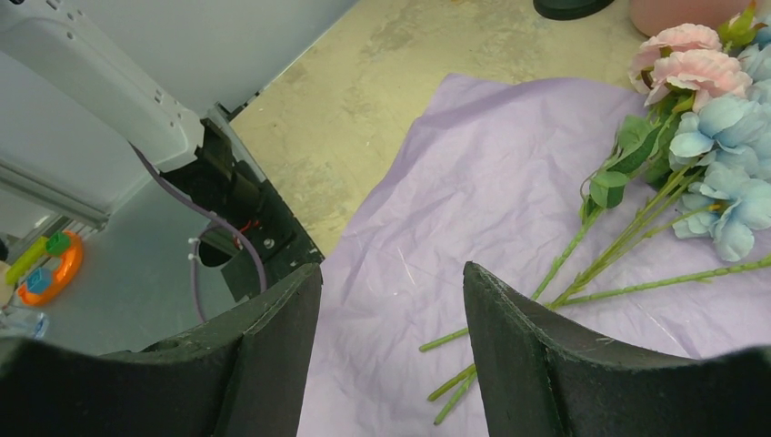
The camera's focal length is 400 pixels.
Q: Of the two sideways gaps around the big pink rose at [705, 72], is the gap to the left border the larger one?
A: yes
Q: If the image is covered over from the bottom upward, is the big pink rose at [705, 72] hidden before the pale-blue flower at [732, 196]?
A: no
